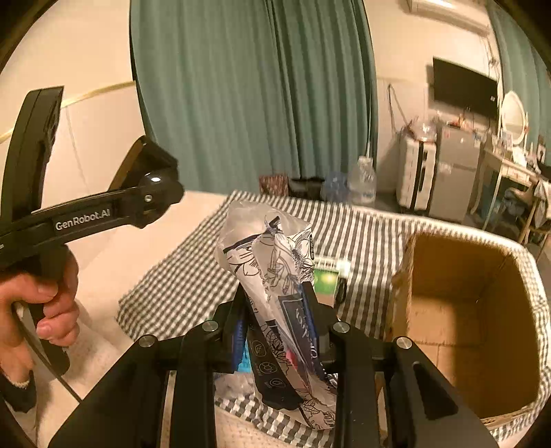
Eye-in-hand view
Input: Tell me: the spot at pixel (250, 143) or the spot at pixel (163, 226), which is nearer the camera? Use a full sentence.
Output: For the spot at pixel (250, 143) versus the spot at pixel (163, 226), closer to the camera is the spot at pixel (163, 226).
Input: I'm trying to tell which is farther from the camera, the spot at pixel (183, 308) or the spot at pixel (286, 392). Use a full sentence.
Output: In this photo, of the spot at pixel (183, 308) and the spot at pixel (286, 392), the more distant one is the spot at pixel (183, 308).
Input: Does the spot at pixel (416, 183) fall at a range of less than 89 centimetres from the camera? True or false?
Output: False
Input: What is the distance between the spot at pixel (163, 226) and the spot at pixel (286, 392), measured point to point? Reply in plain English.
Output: Straight-line distance, the spot at pixel (163, 226) to the spot at pixel (286, 392): 68 centimetres.
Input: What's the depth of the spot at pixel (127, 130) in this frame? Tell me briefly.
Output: The spot at pixel (127, 130) sits 64 centimetres from the camera.
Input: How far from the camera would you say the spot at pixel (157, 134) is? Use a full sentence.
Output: The z-distance from the camera to the spot at pixel (157, 134) is 83 centimetres.
